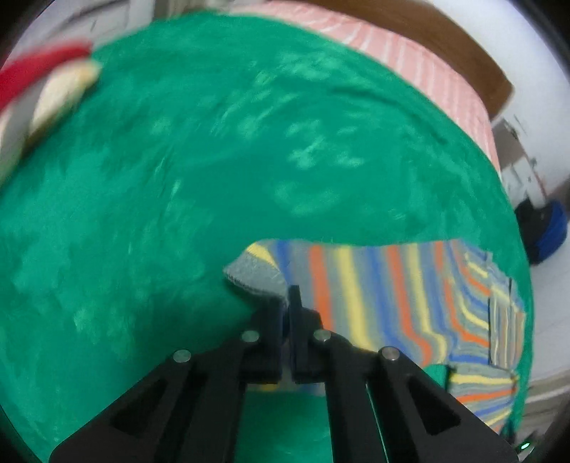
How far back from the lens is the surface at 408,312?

Somewhere near 15.9 centimetres.

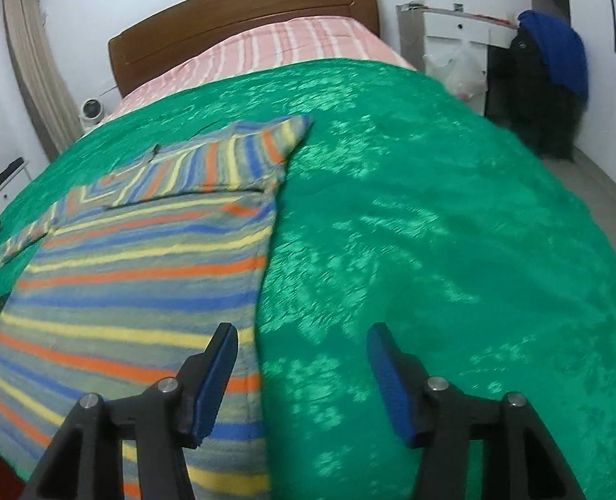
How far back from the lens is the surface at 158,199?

Somewhere near 30.0 centimetres.

